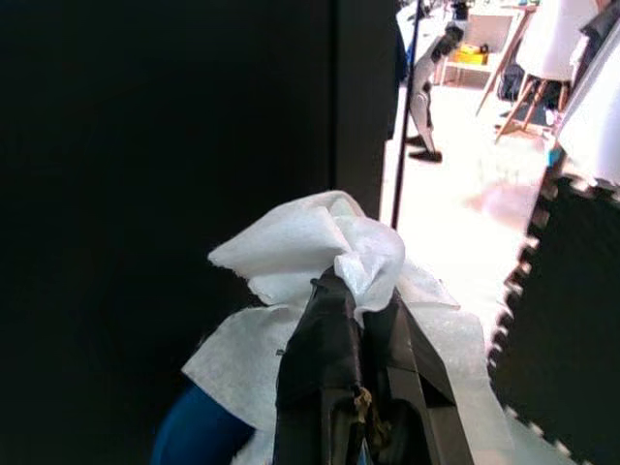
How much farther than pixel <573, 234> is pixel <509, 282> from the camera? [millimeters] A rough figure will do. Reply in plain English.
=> Roughly 123mm farther from the camera.
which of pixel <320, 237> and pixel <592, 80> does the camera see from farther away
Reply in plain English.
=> It's pixel <592, 80>.
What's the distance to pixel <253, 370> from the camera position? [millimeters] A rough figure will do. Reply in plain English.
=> About 116mm from the camera.
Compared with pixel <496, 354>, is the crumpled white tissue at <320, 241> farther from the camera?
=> No
